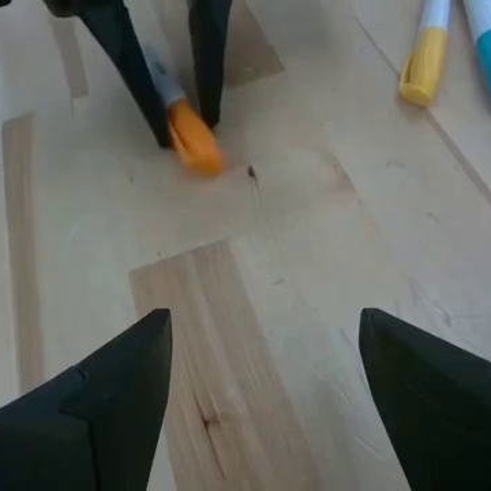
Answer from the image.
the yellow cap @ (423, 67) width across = 1.5cm.
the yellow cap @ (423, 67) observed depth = 17.9cm.
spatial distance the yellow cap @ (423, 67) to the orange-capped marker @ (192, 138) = 9.8cm.
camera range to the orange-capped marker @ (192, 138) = 17.7cm.
